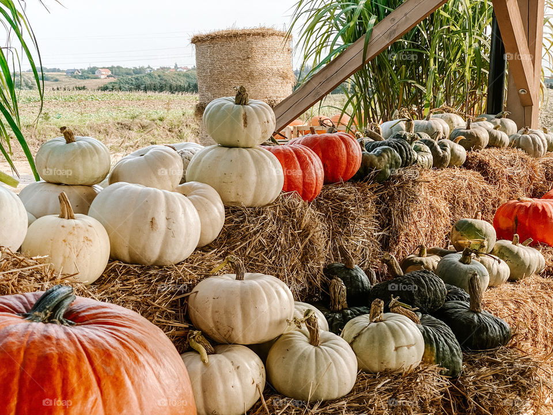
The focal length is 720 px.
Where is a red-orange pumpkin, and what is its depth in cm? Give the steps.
Pixel: (334, 154)
Opposite edges: (303, 135), (358, 169)
Size in the image = √((358 - 303)² + (169 - 135)²) = 65 px
True size ≈ 24.4 cm
Depth = focal length × true size / size in the image = 720 × 24.4 / 65 = 270.3 cm
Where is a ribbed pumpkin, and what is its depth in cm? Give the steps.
Pixel: (241, 306)
Opposite edges: (189, 302), (292, 308)
Size in the image = √((292 - 189)² + (308 - 302)²) = 103 px
True size ≈ 28.6 cm
Depth = focal length × true size / size in the image = 720 × 28.6 / 103 = 199.9 cm
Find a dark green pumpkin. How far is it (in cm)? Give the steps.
Pixel: (411, 287)
Opposite edges: (375, 285), (444, 295)
Size in the image = √((444 - 375)² + (295 - 285)²) = 70 px
True size ≈ 23.7 cm
Depth = focal length × true size / size in the image = 720 × 23.7 / 70 = 243.8 cm
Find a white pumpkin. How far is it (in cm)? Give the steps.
Pixel: (147, 224)
Opposite edges: (91, 204), (197, 241)
Size in the image = √((197 - 91)² + (241 - 204)²) = 112 px
True size ≈ 31.5 cm
Depth = focal length × true size / size in the image = 720 × 31.5 / 112 = 202.5 cm
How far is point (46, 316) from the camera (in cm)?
155.3
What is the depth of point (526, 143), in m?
4.103
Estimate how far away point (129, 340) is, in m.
1.598
